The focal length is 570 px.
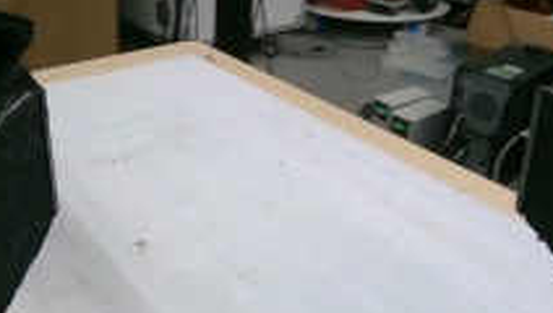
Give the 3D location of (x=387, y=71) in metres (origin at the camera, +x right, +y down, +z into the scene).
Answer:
(0.495, -0.386, 2.582)

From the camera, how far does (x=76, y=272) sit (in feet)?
1.191

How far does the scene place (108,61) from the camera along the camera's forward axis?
0.730 m

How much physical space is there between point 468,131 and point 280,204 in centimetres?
135.8

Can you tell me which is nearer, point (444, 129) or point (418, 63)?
point (444, 129)

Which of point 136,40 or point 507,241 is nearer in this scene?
point 507,241

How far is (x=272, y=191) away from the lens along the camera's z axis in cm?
46.4

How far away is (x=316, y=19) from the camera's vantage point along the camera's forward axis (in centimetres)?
306.0

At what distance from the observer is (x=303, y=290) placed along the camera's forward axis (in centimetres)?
37.0

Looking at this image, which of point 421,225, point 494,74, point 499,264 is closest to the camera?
point 499,264

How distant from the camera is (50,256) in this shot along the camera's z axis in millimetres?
374

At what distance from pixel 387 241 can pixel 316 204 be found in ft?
0.201

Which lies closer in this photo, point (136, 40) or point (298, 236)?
point (298, 236)

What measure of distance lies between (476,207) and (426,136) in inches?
55.29

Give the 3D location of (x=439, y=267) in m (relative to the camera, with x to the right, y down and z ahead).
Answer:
(0.108, 0.073, 0.400)

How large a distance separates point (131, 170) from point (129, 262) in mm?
115

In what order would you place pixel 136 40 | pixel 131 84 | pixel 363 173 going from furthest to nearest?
1. pixel 136 40
2. pixel 131 84
3. pixel 363 173

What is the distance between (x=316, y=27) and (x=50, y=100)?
2592 millimetres

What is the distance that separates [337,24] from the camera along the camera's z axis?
315.0 centimetres

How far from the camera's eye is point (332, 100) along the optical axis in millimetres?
2277

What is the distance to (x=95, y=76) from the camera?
63.7 centimetres

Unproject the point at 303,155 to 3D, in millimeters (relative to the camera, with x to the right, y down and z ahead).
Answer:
(24, -2, 519)

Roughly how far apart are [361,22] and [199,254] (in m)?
2.887
